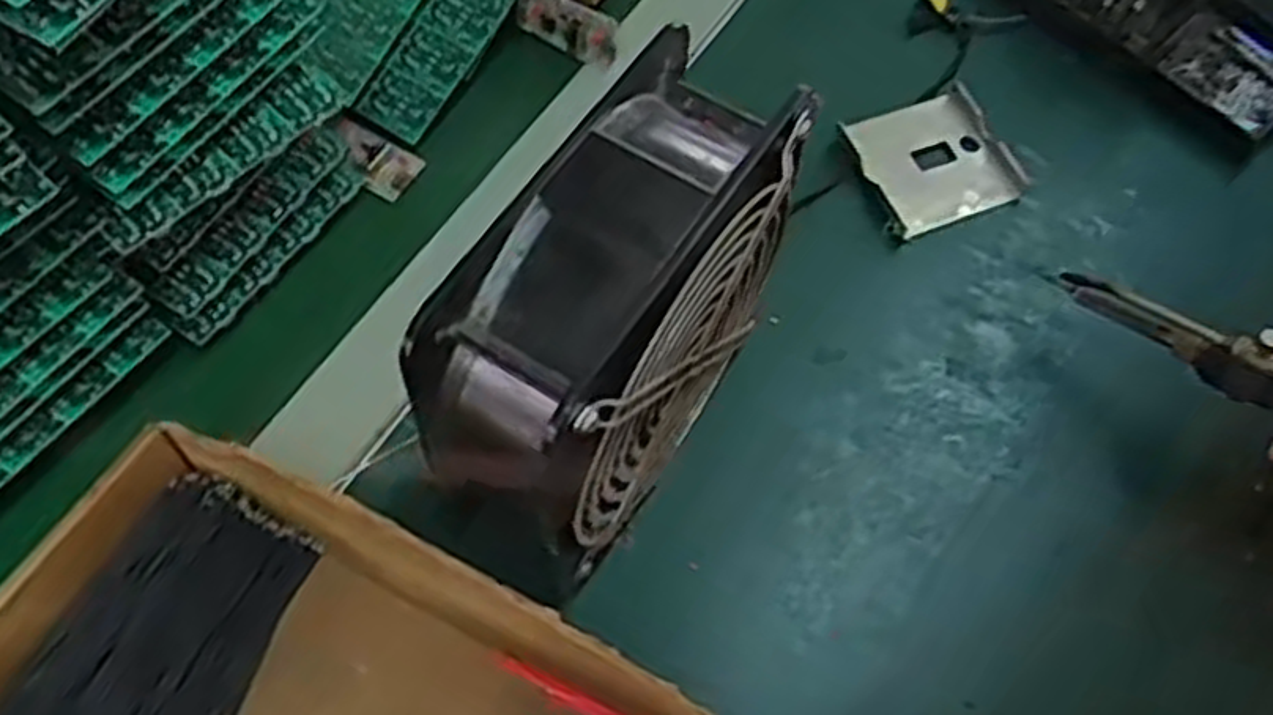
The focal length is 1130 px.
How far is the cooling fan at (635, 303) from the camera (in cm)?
38.8
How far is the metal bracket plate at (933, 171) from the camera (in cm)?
52.6
